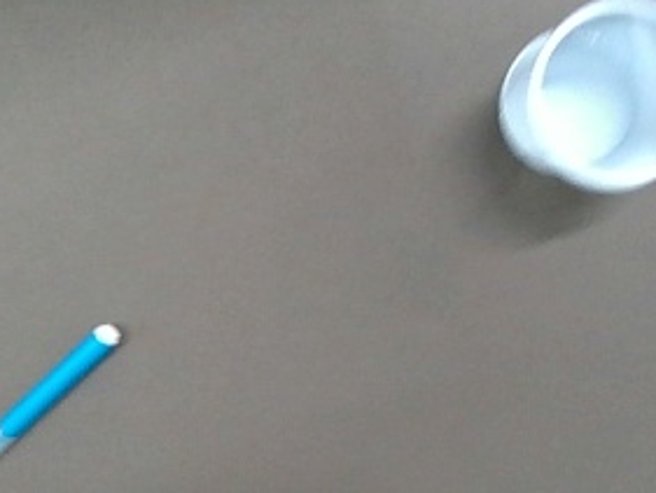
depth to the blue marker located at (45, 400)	567 millimeters
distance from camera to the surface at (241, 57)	551 millimeters
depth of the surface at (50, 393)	567 millimeters
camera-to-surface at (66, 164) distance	561 millimeters
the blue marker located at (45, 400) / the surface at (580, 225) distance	351 millimeters
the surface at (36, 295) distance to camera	569 millimeters
